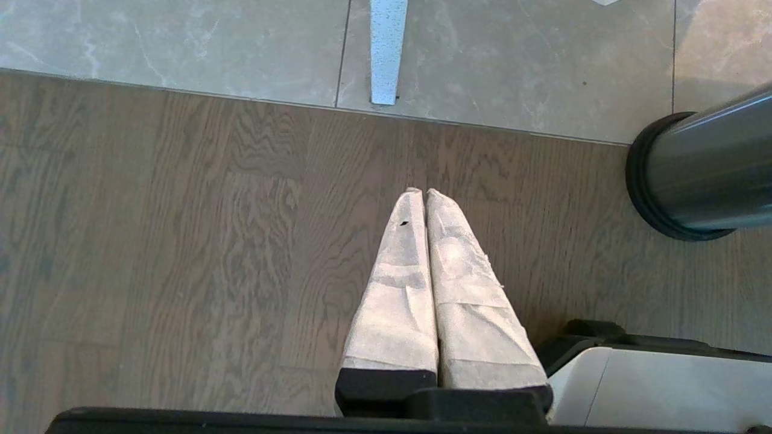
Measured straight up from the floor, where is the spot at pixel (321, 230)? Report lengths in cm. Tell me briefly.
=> Its height is 0.0 cm.
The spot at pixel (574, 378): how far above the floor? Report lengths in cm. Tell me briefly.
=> It's 25.2 cm up.
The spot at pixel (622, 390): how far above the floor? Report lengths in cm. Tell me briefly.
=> It's 25.3 cm up.
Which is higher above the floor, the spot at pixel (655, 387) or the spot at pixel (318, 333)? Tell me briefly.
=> The spot at pixel (655, 387) is higher.
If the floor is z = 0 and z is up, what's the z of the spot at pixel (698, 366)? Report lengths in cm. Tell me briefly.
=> It's 25.5 cm up.
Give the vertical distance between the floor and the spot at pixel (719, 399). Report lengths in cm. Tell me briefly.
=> Its height is 25.4 cm.
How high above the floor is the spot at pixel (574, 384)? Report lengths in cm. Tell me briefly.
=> Its height is 25.2 cm.
